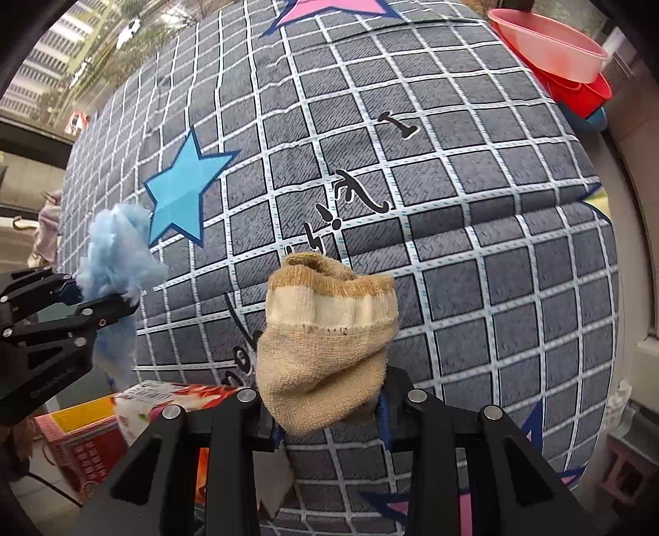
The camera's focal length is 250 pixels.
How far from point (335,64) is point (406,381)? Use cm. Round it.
25 centimetres.
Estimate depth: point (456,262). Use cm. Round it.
15 centimetres.
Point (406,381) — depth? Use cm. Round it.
9 centimetres.
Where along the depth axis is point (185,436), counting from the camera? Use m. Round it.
0.06 metres.
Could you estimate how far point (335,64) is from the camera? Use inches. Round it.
7 inches.
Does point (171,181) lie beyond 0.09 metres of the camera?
Yes.
